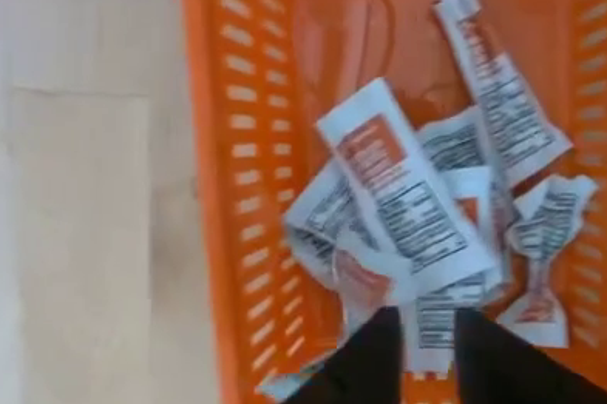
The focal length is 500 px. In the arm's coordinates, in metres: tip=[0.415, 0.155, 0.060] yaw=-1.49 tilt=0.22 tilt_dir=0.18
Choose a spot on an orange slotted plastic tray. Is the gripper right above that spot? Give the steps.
Orange slotted plastic tray: at (232, 185)
Spot straight below the gripper: (416, 285)
Offset right in the image ≈ -0.045 m
Offset up in the image ≈ 0.030 m
Image right, in the arm's axes = (cos(yaw), sin(yaw)) = (cos(-1.49), sin(-1.49)) = (0.081, -0.997)
Image up, in the arm's axes = (-sin(yaw), cos(yaw)) = (0.997, 0.081)
Move = offset right * image right + offset up * image up = -0.045 * (0.081, -0.997) + 0.030 * (0.997, 0.081) = (0.026, 0.047) m
New position = tip + move = (0.415, 0.155) + (0.026, 0.047) = (0.441, 0.202) m
Length of the move = sqrt(0.026^2 + 0.047^2) = 0.054 m
Lined up (within 0.02 m)? 0.054 >= 0.02, so no
